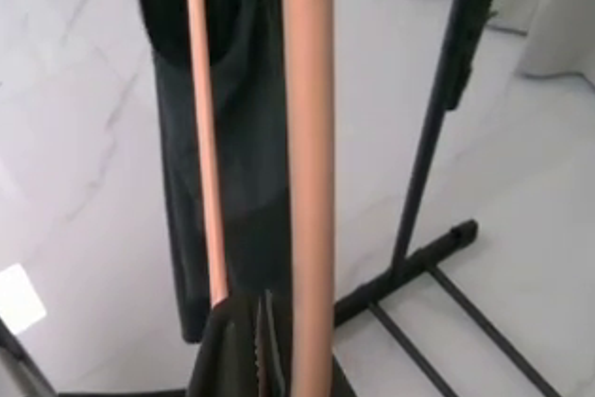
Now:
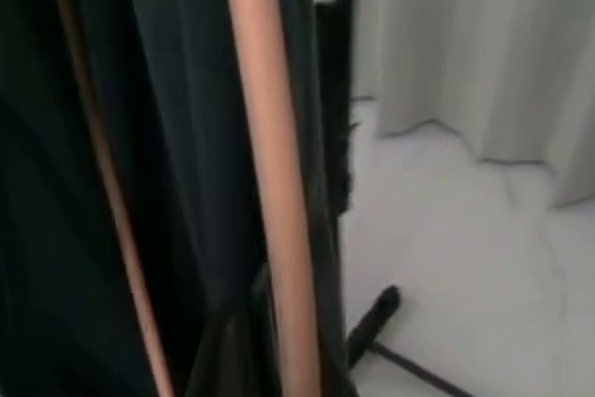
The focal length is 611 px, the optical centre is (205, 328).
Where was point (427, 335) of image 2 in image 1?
[488, 275]
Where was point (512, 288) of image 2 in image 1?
[591, 258]
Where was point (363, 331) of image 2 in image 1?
[429, 253]
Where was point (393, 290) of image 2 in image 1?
[472, 224]
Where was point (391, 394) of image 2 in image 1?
[434, 318]
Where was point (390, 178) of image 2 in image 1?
[511, 118]
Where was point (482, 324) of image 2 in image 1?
[547, 282]
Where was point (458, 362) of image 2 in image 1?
[509, 309]
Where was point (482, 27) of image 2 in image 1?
out of view
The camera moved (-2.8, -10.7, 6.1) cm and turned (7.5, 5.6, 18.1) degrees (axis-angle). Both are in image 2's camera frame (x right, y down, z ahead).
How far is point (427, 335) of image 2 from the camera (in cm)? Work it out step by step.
In image 1: (488, 275)
Lens distortion: small
With the camera's turn undone = (488, 275) rotated by (-7.5, -5.6, -18.1) degrees = (400, 282)
Disparity in y = 282 − 335 = -53 px
Pixels from centre = 282 − 328 = -46 px
Depth = (focal length × move down − pixels from centre × move ahead) ÷ disparity = (611 × (-10.7) − (-46) × 6.1) ÷ (-53) = (-6537.7 − (-280.6)) ÷ (-53) = -6257.1 ÷ (-53) = 118.1 cm
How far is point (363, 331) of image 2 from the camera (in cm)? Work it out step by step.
In image 1: (429, 253)
Lens distortion: small
With the camera's turn undone = (429, 253) rotated by (-7.5, -5.6, -18.1) degrees = (341, 279)
Disparity in y = 279 − 331 = -52 px
Pixels from centre = 279 − 328 = -49 px
Depth = (focal length × move down − pixels from centre × move ahead) ÷ disparity = (611 × (-10.7) − (-49) × 6.1) ÷ (-52) = (-6537.7 − (-298.9)) ÷ (-52) = -6238.8 ÷ (-52) = 120.0 cm
